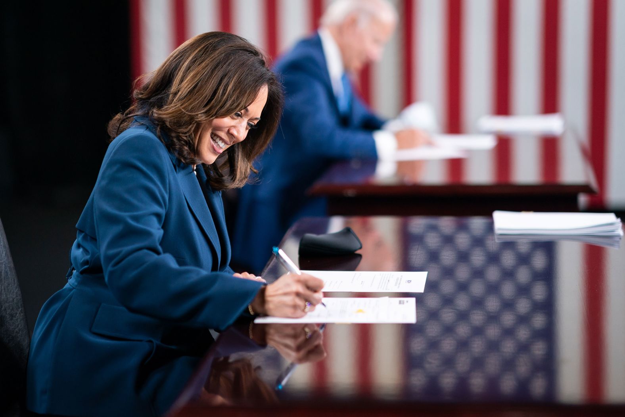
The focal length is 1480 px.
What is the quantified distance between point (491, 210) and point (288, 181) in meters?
2.09

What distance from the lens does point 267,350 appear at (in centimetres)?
218

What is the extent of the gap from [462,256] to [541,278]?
1.37 feet

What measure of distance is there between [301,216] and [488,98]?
449 centimetres

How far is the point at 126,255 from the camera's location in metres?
2.40

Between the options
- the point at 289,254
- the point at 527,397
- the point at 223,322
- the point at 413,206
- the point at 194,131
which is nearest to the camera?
the point at 527,397

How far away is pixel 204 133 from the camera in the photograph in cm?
294

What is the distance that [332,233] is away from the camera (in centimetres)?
354

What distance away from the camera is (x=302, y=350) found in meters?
2.17

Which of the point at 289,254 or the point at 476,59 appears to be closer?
the point at 289,254

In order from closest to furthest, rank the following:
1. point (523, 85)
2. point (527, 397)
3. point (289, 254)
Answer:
point (527, 397) → point (289, 254) → point (523, 85)

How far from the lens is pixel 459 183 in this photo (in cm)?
487

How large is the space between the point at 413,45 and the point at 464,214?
6.10m

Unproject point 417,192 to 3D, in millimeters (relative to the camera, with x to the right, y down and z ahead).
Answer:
(347, -52, 4879)

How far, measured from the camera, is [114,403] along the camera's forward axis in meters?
2.57

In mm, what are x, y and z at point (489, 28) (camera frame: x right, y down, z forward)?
(1284, -1306, 10773)

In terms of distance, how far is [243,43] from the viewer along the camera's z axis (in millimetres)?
2932

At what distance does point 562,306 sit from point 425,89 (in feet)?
28.1

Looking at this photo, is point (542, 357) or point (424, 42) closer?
point (542, 357)

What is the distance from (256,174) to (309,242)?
700mm

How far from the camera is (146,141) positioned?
2.68 meters

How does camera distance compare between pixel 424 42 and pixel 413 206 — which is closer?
pixel 413 206

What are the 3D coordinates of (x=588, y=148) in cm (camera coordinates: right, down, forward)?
(201, -43, 1082)
